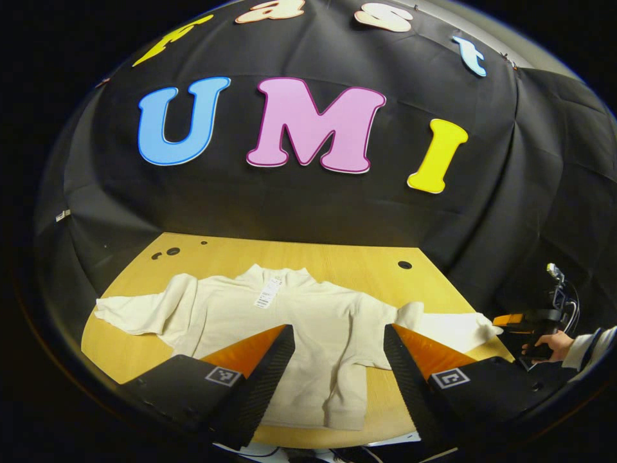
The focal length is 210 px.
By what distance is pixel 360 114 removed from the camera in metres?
0.485

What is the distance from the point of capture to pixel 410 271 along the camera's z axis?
65.1 centimetres

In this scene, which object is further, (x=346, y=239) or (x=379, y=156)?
(x=346, y=239)

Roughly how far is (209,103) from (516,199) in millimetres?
1197

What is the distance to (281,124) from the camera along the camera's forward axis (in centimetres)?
49.7

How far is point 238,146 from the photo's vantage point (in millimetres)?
529

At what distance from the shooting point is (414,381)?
0.064 metres

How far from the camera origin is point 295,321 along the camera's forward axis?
42.9 cm

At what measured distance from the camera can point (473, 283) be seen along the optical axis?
2.345 feet

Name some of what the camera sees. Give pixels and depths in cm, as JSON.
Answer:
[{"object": "wooden table", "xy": [342, 258], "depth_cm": 71.9}, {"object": "cream garment", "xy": [309, 335], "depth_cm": 39.4}]

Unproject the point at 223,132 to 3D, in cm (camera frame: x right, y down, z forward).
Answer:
(-25.5, -31.7, 49.5)

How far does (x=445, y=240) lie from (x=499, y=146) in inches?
21.96

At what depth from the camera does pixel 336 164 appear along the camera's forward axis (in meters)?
0.581

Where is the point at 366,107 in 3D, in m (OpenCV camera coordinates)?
(0.148, -0.404, 0.473)

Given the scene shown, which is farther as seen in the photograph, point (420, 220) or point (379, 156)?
point (420, 220)

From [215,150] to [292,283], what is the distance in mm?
493

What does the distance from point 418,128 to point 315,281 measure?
621mm

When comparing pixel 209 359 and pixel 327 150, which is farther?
pixel 327 150
